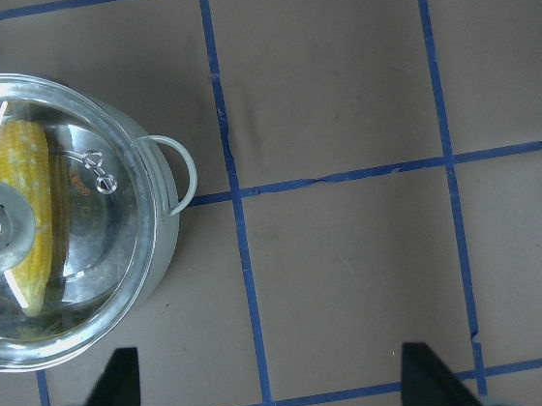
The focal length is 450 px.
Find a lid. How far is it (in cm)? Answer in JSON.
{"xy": [63, 269], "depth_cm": 43.2}
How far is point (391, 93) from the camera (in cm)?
49.1
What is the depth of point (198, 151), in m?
0.494
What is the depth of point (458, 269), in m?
0.492
